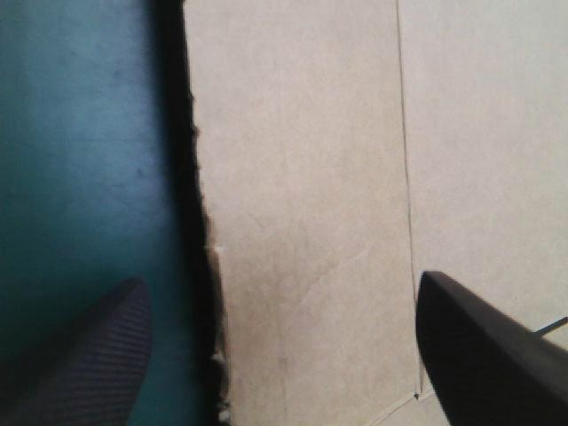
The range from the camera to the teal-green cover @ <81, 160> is 133mm.
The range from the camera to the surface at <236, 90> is 154mm.
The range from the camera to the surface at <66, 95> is 131mm.
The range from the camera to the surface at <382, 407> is 198mm.
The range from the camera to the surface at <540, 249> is 254mm.
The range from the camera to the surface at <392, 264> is 199mm.
